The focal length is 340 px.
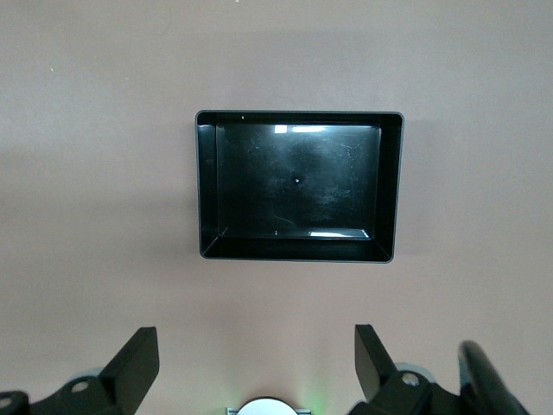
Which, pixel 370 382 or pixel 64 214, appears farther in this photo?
pixel 64 214

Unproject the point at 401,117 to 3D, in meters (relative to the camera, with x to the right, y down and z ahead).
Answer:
(0.185, -0.138, 0.502)

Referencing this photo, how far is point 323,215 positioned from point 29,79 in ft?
2.007

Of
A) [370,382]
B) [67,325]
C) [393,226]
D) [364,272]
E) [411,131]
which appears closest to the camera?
[370,382]

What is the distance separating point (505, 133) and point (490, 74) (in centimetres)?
10.7

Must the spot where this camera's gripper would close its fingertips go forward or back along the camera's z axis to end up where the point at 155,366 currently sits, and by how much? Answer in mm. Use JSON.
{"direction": "back", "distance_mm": 19}

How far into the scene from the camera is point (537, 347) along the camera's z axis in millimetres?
674

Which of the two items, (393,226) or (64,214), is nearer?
(393,226)

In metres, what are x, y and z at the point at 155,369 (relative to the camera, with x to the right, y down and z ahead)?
(-0.054, 0.071, 0.147)

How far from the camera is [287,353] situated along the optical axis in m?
0.707

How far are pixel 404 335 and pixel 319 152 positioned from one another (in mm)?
413

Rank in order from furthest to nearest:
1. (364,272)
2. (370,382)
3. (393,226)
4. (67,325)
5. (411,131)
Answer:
(67,325), (364,272), (411,131), (393,226), (370,382)

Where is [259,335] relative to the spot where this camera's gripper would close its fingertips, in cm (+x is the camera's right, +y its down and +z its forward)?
(-2.9, 20.6, 53.8)

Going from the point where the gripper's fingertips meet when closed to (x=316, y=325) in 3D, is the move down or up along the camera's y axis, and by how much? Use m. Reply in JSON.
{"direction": "down", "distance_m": 0.182}

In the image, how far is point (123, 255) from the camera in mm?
683

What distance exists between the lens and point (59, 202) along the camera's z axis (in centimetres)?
66.8

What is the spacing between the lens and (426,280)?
0.659m

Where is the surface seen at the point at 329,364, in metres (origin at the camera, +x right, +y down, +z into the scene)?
(0.108, 0.330, 0.707)

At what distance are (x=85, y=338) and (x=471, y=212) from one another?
84.0cm

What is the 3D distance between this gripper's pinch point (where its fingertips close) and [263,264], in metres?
0.512

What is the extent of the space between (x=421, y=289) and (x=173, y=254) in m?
0.503

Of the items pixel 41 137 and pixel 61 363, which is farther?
pixel 61 363

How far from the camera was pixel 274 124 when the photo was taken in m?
0.613

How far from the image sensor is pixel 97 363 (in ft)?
2.417

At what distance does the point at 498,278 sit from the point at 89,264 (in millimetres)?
828

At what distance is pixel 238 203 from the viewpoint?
651 mm

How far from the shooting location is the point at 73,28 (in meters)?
0.602
